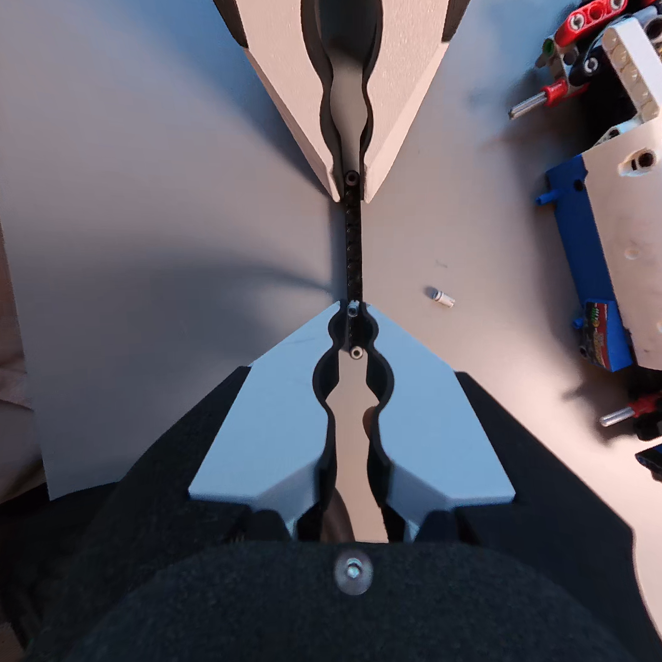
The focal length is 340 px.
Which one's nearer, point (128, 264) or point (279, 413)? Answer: point (279, 413)
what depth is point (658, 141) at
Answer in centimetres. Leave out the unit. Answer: 10.9
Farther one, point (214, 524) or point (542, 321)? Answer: point (542, 321)
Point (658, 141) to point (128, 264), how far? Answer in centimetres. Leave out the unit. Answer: 22.2
